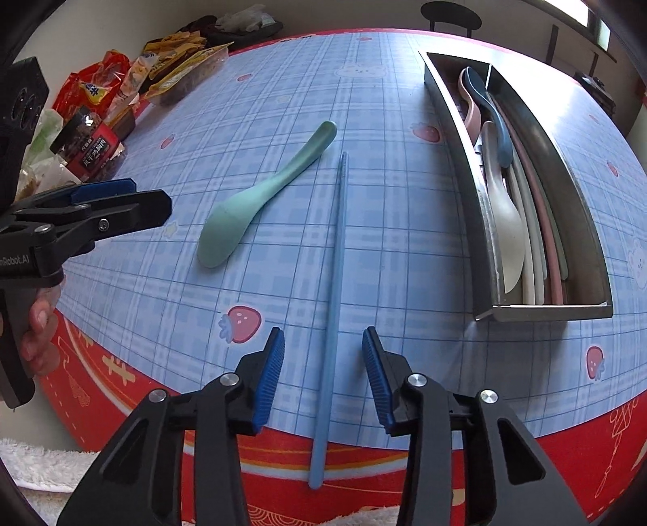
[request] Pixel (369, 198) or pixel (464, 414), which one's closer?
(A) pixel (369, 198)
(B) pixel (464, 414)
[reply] B
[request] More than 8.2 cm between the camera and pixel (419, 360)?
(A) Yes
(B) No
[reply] A
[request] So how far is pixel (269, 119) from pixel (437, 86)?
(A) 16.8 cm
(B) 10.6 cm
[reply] A
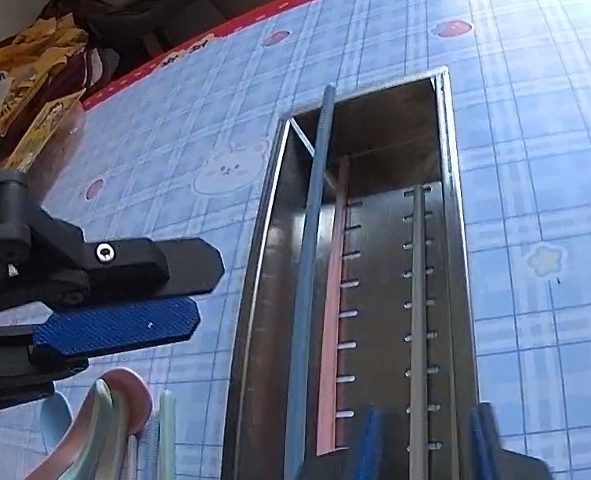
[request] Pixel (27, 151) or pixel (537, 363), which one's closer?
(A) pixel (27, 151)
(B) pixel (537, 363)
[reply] B
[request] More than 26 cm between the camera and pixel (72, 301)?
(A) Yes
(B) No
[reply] B
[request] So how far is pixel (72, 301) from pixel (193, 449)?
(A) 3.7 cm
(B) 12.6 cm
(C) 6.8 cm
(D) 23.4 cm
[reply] B
